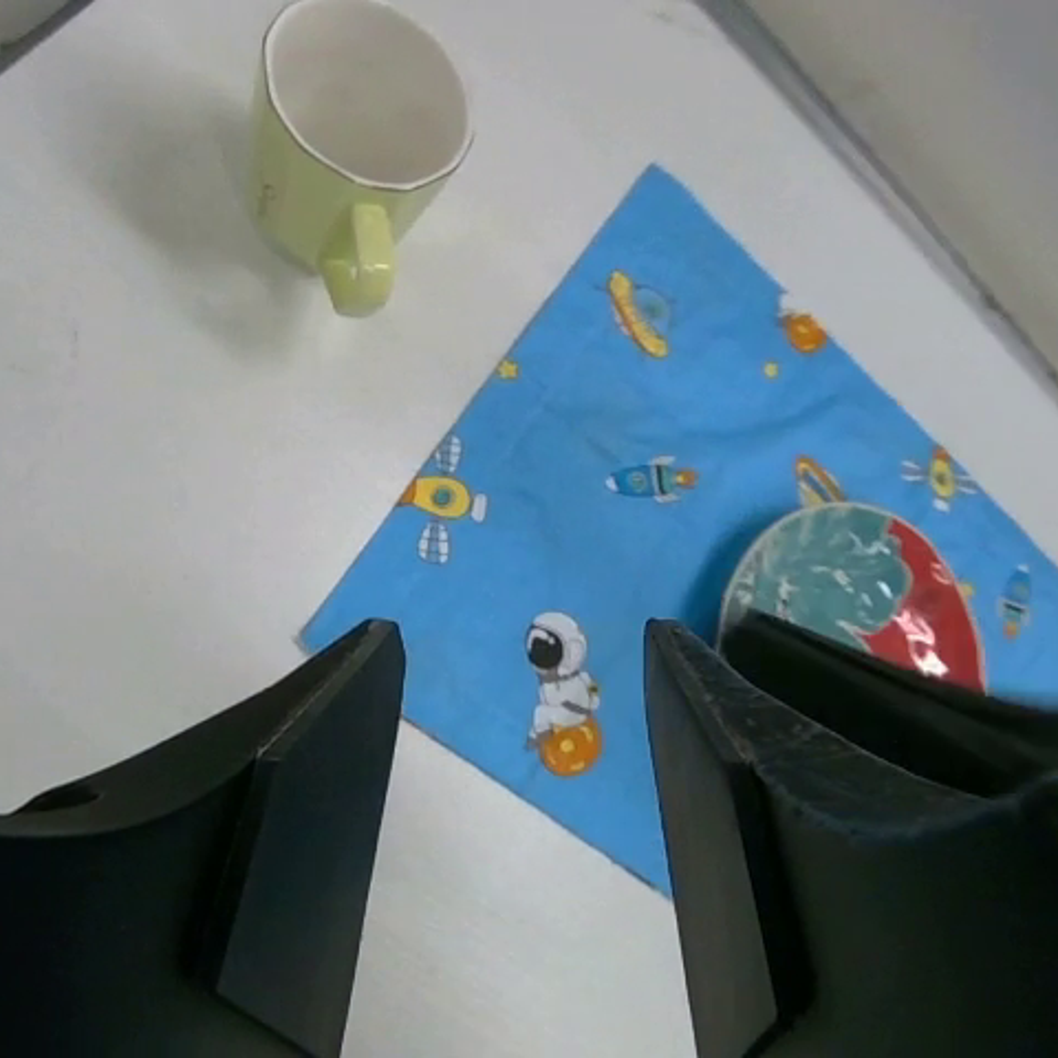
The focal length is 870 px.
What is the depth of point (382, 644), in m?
0.136
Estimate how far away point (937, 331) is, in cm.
61.7
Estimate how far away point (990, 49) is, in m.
0.528
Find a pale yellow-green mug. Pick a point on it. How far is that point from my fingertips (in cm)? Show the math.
Where the fingertips would meet: pixel (516, 635), depth ≈ 14.9 cm
Pale yellow-green mug: pixel (360, 93), depth ≈ 35.5 cm
Forward = object depth - fingertip depth = 35.5 - 14.9 = 20.6 cm
Right of the fingertips ≈ -7.3 cm
Down from the fingertips ≈ -20.2 cm
Total distance = √(forward² + right² + down²) = √(20.6² + (-7.3)² + (-20.2)²) = 29.8 cm
